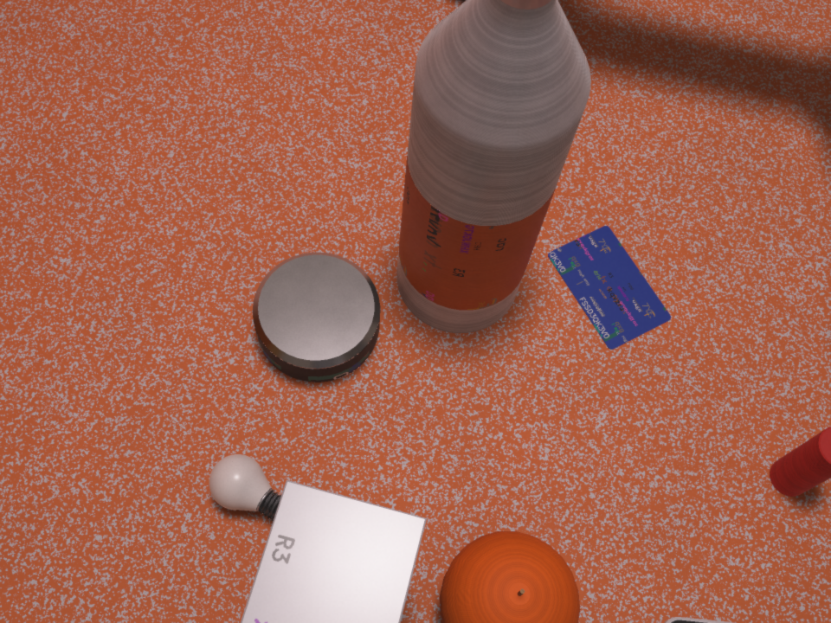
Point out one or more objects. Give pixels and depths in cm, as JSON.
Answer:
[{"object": "can", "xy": [317, 317], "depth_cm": 63.0}]

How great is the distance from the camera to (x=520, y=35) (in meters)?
0.423

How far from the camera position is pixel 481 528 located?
0.615 meters

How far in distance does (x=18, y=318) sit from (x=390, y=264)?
0.260 m

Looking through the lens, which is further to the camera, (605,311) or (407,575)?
(605,311)

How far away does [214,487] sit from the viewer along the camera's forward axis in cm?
58.8

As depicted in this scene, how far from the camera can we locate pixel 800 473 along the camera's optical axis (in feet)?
1.970

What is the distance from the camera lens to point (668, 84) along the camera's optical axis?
768 mm

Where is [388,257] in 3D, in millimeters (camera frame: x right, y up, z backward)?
(-20, 39, -690)

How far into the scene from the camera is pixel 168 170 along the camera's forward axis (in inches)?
27.91

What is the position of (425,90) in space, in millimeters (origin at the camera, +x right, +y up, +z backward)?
(5, 107, -463)

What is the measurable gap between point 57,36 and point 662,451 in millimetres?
557

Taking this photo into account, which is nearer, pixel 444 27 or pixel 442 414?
pixel 444 27

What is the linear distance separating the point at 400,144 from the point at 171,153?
17.2 centimetres

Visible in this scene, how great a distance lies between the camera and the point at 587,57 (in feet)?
2.540

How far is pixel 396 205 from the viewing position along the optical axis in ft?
2.323

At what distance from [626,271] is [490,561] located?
0.845 feet

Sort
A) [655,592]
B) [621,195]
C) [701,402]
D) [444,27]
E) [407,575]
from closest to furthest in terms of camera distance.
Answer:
[407,575], [444,27], [655,592], [701,402], [621,195]
